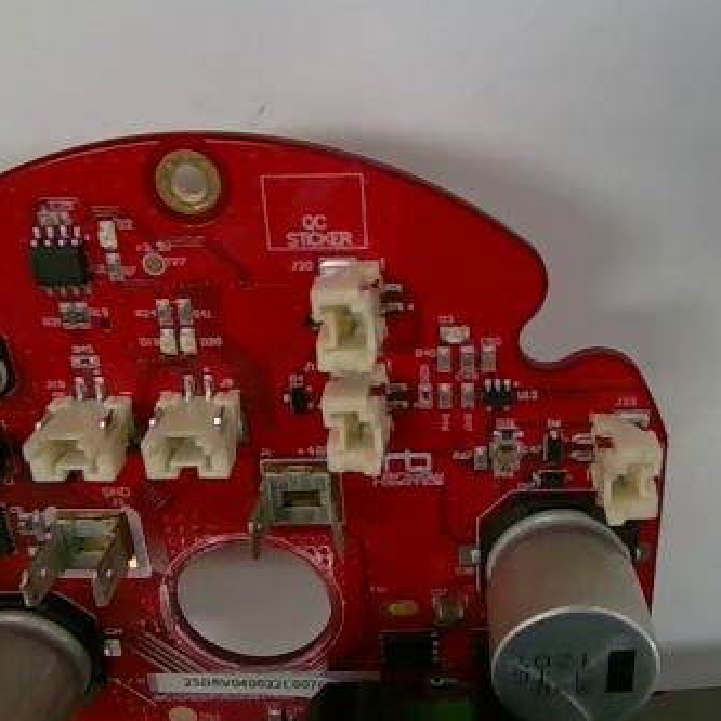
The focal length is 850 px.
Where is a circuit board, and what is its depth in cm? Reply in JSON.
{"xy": [163, 358], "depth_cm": 9.1}
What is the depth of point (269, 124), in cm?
10.1
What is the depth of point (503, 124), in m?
0.103
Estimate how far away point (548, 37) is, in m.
0.099
